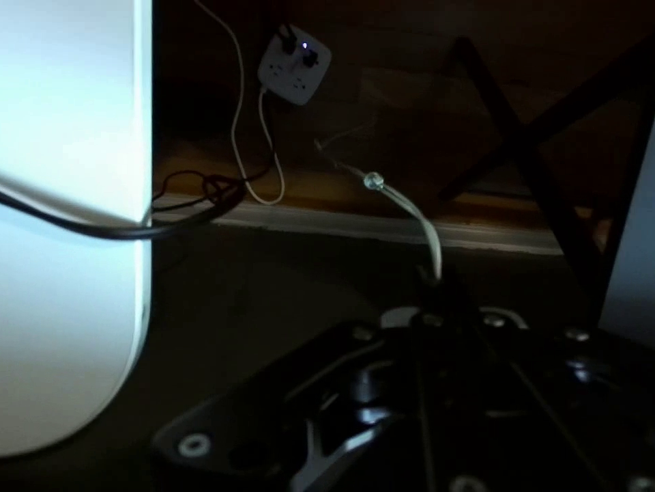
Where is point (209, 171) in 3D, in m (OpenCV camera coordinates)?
(-0.214, -0.137, 0.919)

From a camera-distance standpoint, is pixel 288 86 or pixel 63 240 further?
pixel 288 86

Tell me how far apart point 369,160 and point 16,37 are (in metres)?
0.773

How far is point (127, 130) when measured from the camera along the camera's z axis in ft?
0.623

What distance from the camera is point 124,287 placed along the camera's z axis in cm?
20.8

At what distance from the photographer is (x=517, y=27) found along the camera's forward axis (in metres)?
0.847

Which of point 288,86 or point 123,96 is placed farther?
point 288,86

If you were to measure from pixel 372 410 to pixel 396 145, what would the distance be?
32.80 inches

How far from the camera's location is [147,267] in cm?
21.5

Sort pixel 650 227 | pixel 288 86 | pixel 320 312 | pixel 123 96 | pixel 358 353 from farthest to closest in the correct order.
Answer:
pixel 288 86 → pixel 320 312 → pixel 650 227 → pixel 123 96 → pixel 358 353

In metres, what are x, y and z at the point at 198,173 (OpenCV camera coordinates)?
(-0.235, -0.131, 0.917)

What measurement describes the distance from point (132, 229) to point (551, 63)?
884 mm

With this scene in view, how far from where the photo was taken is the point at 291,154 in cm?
91.5

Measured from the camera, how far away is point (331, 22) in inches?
32.99

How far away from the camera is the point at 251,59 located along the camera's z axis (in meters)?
0.859

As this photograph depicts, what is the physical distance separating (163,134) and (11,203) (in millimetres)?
753

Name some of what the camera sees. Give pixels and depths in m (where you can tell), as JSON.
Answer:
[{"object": "brown wooden floor", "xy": [408, 92], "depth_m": 0.884}, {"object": "thin pale cord", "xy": [432, 237]}, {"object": "clear round bead", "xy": [373, 180]}, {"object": "white square power strip", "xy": [294, 66], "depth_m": 0.842}, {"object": "black cable", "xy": [83, 229]}]

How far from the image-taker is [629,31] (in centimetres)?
85.7
